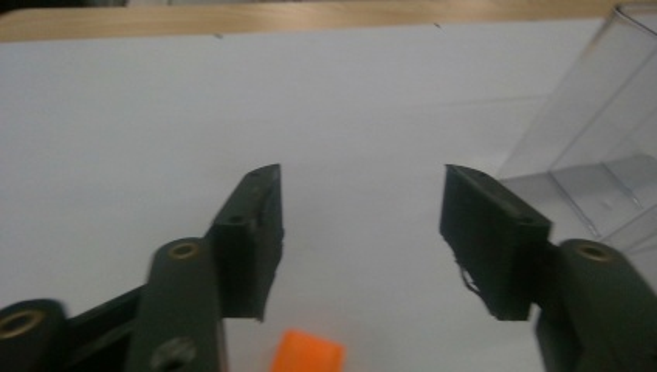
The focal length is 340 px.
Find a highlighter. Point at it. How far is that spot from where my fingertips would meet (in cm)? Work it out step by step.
Where the fingertips would meet: pixel (358, 192), depth: about 11.2 cm
Highlighter: pixel (310, 351), depth: about 12.3 cm
Forward = object depth - fingertip depth = 12.3 - 11.2 = 1.1 cm
Right of the fingertips: about -1.6 cm
Down from the fingertips: about 5.8 cm
Distance = sqrt(forward^2 + right^2 + down^2) = sqrt(1.1^2 + (-1.6)^2 + 5.8^2) = 6.1 cm
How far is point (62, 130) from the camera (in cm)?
20.1
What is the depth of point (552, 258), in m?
0.068
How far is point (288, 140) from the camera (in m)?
0.210
